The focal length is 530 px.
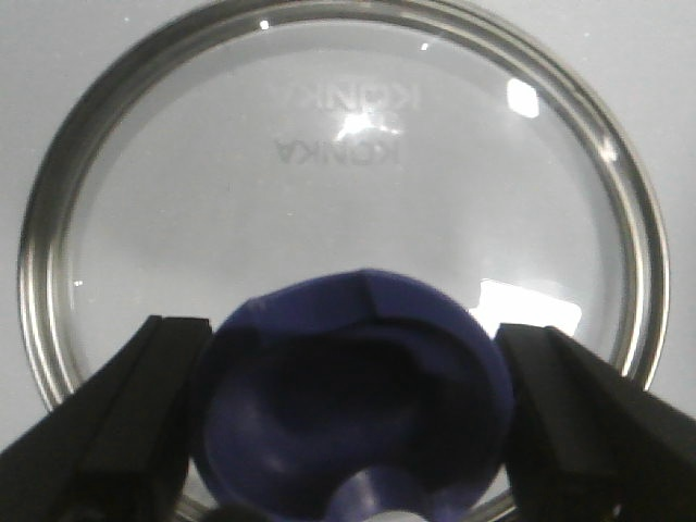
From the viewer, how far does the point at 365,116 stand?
14.4 centimetres

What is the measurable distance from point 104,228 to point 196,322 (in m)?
0.059

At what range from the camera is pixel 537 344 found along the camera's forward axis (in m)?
0.105

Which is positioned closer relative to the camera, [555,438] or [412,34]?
[555,438]

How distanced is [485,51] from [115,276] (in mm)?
119

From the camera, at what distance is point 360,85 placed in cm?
14.2

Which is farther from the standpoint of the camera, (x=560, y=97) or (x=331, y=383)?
(x=560, y=97)

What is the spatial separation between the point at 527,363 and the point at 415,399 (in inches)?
0.86

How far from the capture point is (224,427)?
9.6cm

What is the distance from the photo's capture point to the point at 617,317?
157 millimetres

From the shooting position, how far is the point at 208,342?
96 mm

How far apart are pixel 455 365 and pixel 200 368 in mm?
45

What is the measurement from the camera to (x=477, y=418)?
9.8cm

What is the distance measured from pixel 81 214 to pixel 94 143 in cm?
2.1

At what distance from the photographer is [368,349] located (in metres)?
0.097

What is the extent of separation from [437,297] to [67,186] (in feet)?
0.352

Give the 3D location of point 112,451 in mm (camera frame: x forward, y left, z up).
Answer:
(77, 34, -31)

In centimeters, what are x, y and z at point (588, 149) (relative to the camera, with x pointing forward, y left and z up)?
(14.5, -6.5, 2.4)

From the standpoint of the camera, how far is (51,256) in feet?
0.483

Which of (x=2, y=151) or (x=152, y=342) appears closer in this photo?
(x=152, y=342)

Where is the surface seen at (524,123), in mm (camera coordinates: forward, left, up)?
(145, -48, 31)
